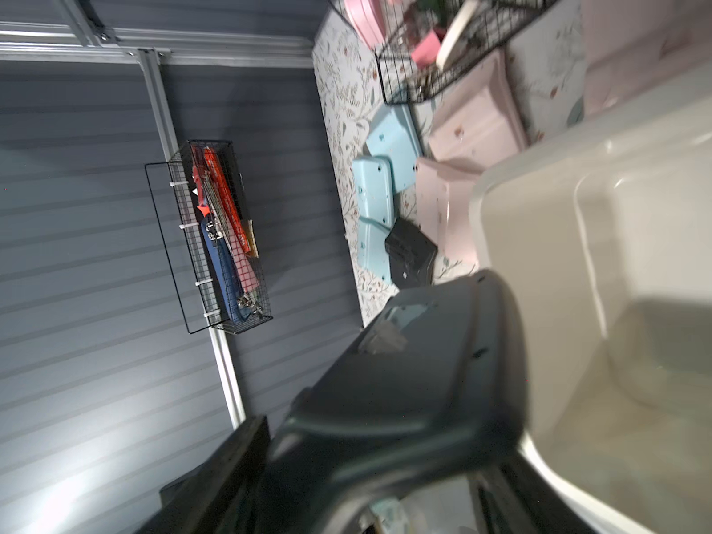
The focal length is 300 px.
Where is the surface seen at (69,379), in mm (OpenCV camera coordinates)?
(-604, 222, 663)

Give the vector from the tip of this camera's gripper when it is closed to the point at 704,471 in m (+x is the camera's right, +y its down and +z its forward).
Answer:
(0.214, 0.071, 0.084)

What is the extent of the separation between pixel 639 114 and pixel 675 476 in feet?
0.685

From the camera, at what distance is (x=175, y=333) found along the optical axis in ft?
2.403

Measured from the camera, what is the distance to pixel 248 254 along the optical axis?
67.3 centimetres

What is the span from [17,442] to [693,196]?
109.5cm

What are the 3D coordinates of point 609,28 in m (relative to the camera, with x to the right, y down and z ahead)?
(0.202, -0.177, 0.225)

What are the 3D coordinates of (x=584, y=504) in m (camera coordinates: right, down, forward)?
(0.148, 0.143, 0.189)

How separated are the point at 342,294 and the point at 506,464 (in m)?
0.823

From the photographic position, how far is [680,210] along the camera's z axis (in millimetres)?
218

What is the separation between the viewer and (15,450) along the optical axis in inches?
25.17

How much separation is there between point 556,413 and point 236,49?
2.902 ft

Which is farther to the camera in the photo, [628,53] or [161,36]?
[161,36]

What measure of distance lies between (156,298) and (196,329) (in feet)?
0.361

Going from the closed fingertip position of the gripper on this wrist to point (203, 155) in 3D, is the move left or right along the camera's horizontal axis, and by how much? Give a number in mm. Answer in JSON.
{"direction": "left", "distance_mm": 300}

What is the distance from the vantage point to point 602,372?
25.4cm

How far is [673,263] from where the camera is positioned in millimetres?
229

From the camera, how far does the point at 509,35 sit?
302mm

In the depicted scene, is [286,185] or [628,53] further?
[286,185]

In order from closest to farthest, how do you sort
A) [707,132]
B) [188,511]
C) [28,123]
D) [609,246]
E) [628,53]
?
[188,511], [707,132], [628,53], [609,246], [28,123]

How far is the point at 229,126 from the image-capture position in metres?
0.745

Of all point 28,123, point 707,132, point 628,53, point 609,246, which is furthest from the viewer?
point 28,123

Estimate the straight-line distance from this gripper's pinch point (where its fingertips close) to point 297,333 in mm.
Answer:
776

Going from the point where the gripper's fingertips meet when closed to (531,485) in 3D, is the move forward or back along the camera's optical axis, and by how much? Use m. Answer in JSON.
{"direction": "back", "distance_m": 0.033}

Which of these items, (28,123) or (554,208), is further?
(28,123)

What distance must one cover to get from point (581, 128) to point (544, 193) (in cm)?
9.2

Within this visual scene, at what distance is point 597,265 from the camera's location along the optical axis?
0.251m
